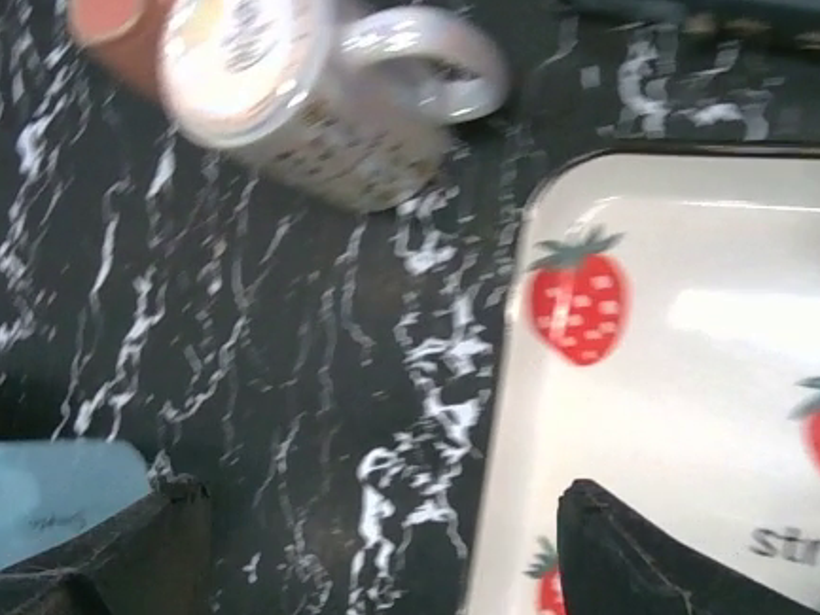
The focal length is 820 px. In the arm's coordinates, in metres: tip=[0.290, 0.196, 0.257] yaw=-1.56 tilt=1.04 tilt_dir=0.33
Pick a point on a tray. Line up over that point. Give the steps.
Tray: pixel (735, 381)
Where the gripper would land: (657, 477)
Offset right in the image: about 0.034 m
Offset up in the image: about 0.041 m
Image right, in the arm's axes = (cos(yaw), sin(yaw)) = (cos(-1.56), sin(-1.56)) = (0.011, -1.000)
Image up, in the arm's axes = (-sin(yaw), cos(yaw)) = (1.000, 0.011)
Move = offset right * image right + offset up * image up = 0.034 * (0.011, -1.000) + 0.041 * (1.000, 0.011) = (0.041, -0.034) m
Goal = tip + move = (0.290, 0.196) + (0.041, -0.034) = (0.331, 0.162) m
Distance to move = sqrt(0.041^2 + (-0.034)^2) = 0.053 m
Lined up to begin with (within 0.02 m)? 0.053 >= 0.02, so no
